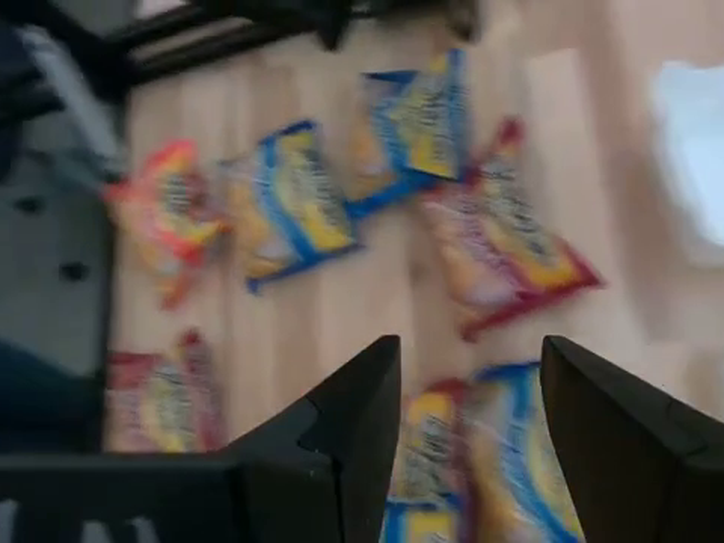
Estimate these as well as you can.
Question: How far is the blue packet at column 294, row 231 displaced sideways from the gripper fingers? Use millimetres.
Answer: left 130 millimetres

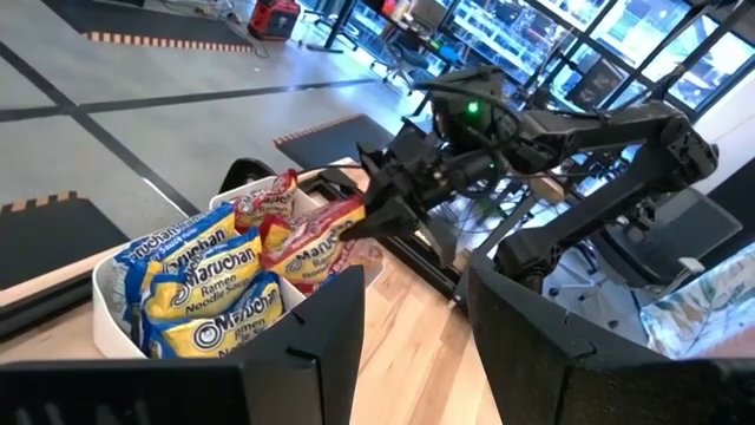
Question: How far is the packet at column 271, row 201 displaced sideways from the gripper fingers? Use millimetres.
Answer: left 143 millimetres

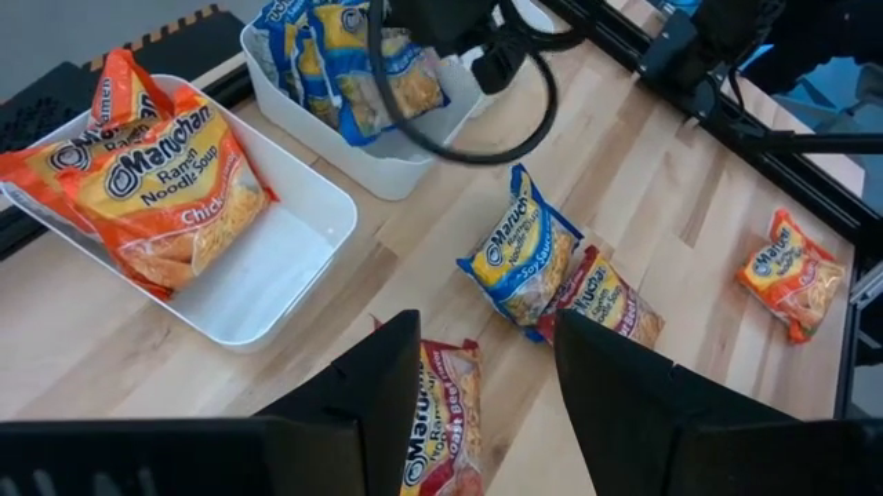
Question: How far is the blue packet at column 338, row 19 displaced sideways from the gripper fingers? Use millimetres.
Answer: left 98 millimetres

